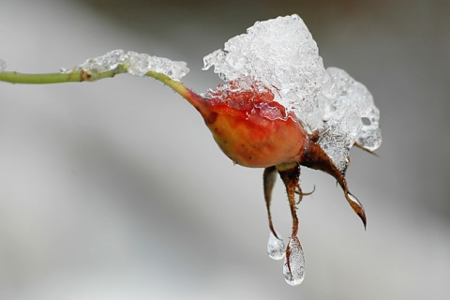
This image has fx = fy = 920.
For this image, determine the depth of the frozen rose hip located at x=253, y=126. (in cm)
14.6 cm from the camera.
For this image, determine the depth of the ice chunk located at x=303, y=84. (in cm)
15.1 cm from the camera.
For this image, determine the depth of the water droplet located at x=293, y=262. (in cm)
15.8 cm from the camera.
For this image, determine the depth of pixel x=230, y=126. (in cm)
14.5 cm from the camera.
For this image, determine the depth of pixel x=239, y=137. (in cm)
14.5 cm from the camera.
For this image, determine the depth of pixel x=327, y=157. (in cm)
15.5 cm from the camera.
